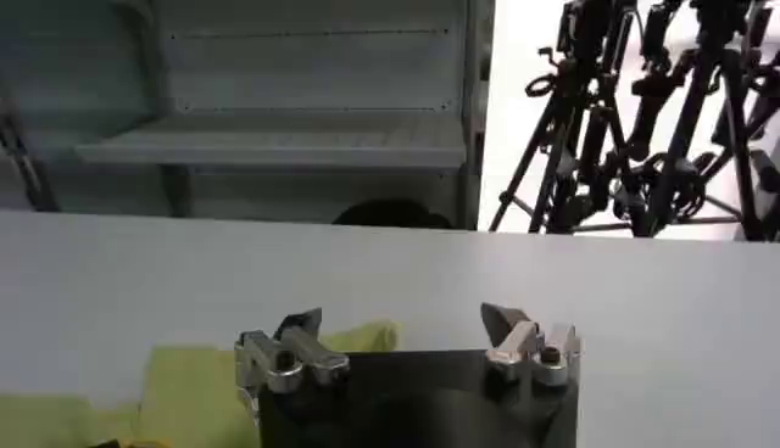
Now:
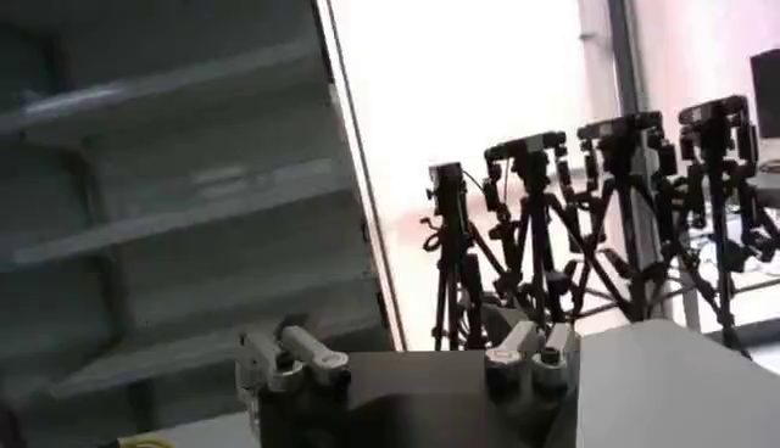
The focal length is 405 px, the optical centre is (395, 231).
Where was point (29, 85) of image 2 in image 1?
out of view
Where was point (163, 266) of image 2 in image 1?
[210, 42]
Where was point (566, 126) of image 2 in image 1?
out of view
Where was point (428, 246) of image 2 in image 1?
[532, 89]
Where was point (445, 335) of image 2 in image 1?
[516, 201]
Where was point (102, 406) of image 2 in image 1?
[137, 184]
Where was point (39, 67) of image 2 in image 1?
out of view
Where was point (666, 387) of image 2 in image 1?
out of view
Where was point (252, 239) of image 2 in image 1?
[319, 30]
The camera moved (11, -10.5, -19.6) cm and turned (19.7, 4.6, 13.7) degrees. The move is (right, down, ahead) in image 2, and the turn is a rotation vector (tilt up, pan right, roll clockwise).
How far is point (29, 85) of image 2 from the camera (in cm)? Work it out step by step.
In image 1: out of view, so can't triangulate
Depth: about 125.7 cm
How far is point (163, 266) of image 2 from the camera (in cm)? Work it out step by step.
In image 1: (210, 42)
Lens distortion: small
Corrected for the turn = (210, 42) rotated by (-19.7, -4.6, -13.7) degrees = (163, 237)
Shift in y = 237 - 266 = -29 px
Pixels from centre = 237 - 231 = 6 px
Depth = (focal length * move down - pixels from centre * move ahead) / shift = (405 * (-10.5) - 6 * (-19.6)) / (-29) = (-4252.5 - (-117.6)) / (-29) = -4134.9 / (-29) = 142.6 cm
